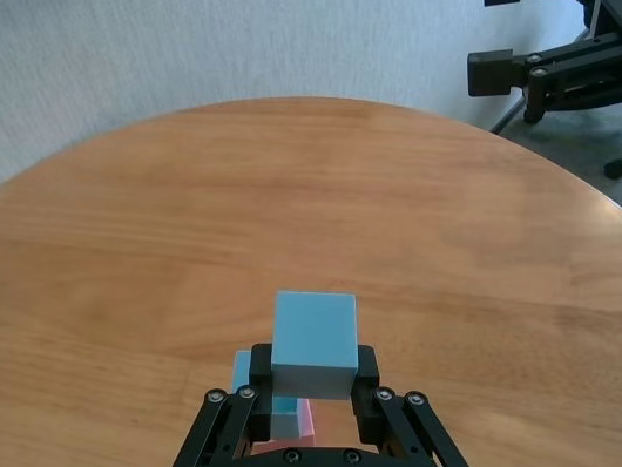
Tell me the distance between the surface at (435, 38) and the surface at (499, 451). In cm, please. I'd say 94.2 cm.
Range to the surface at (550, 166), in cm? Around 38.1 cm.
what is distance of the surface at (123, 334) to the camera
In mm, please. Somewhere near 292 mm.
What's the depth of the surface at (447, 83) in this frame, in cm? I'd say 115.0 cm.
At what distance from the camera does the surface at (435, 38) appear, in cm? Close to 99.8 cm.
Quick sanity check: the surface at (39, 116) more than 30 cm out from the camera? yep
